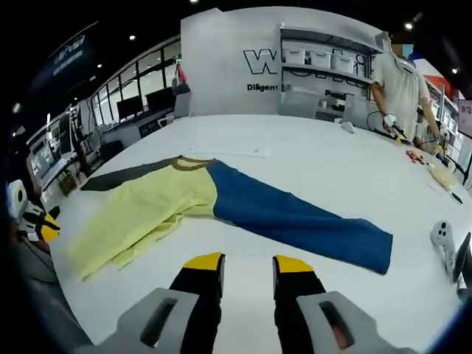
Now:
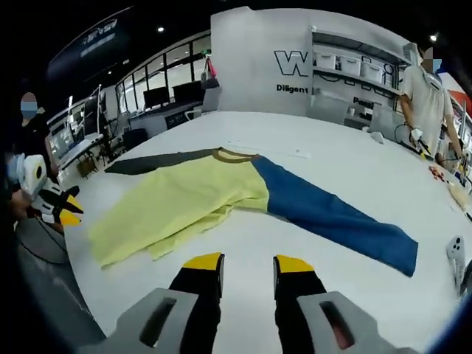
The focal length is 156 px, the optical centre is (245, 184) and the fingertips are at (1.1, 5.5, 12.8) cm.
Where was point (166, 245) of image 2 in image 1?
[127, 255]
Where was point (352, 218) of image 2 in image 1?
[310, 217]
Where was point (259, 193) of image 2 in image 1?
[208, 199]
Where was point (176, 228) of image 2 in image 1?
[135, 238]
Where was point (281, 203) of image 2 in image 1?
[229, 207]
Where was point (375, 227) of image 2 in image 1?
[337, 224]
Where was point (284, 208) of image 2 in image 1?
[232, 212]
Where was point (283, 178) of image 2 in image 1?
[235, 180]
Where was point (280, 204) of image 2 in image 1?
[228, 208]
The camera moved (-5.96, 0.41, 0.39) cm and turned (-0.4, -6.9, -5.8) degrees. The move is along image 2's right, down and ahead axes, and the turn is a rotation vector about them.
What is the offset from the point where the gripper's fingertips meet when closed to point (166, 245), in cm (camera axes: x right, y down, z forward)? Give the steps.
In image 1: (127, 255)
Lens distortion: too large to triangulate
Depth by eye ≈ 19.8 cm
Right of the camera ≈ -11.8 cm
Down from the camera ≈ 9.1 cm
From the fingertips = (right, down, depth) − fingertips = (-11.8, 9.1, 19.8) − (1.1, 5.5, 12.8) = (-12.9, 3.6, 7.0) cm
If I closed now, would that point be between the fingertips? no
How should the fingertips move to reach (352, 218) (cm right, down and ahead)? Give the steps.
In image 1: (310, 217)
Lens distortion: too large to triangulate
Depth by eye ≈ 21.5 cm
Right of the camera ≈ 18.3 cm
Down from the camera ≈ 5.8 cm
From the fingertips = (right, down, depth) − fingertips = (18.3, 5.8, 21.5) − (1.1, 5.5, 12.8) = (17.2, 0.3, 8.7) cm
If I closed now, would that point be between the fingertips? no
